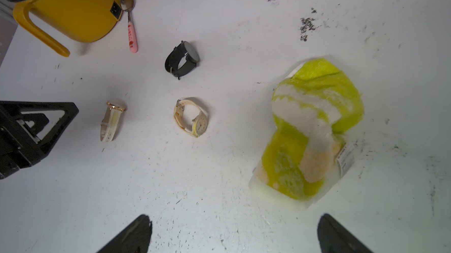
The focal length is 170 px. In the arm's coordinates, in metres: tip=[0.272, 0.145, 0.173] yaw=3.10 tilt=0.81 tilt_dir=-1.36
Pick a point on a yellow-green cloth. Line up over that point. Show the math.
Yellow-green cloth: at (308, 133)
Spot straight below the gripper: (263, 200)
Error right in the image ≈ 0.052 m
Error up in the image ≈ 0.058 m
Image right, in the arm's axes = (cos(yaw), sin(yaw)) = (cos(3.10), sin(3.10)) = (-0.999, 0.042)
Image up, in the arm's axes = (-sin(yaw), cos(yaw)) = (-0.042, -0.999)
Move = error right · image right + error up · image up = 0.052 · (-0.999, 0.042) + 0.058 · (-0.042, -0.999) = (-0.054, -0.056) m
Target = tip + move = (0.272, 0.145) + (-0.054, -0.056) = (0.218, 0.089) m
Length of the move = √((-0.054)² + (-0.056)²) = 0.078 m
Already lined up (within 0.02 m)? 0.078 ≥ 0.02, so no
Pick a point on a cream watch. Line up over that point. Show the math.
Cream watch: at (200, 123)
Spot straight below the gripper: (263, 200)
Error right in the image ≈ -0.095 m
Error up in the image ≈ 0.108 m
Image right, in the arm's axes = (cos(yaw), sin(yaw)) = (cos(3.10), sin(3.10)) = (-0.999, 0.042)
Image up, in the arm's axes = (-sin(yaw), cos(yaw)) = (-0.042, -0.999)
Move = error right · image right + error up · image up = -0.095 · (-0.999, 0.042) + 0.108 · (-0.042, -0.999) = (0.090, -0.112) m
Target = tip + move = (0.272, 0.145) + (0.090, -0.112) = (0.362, 0.033) m
Length of the move = √(0.090² + (-0.112)²) = 0.144 m
Already lined up (within 0.02 m)? 0.144 ≥ 0.02, so no
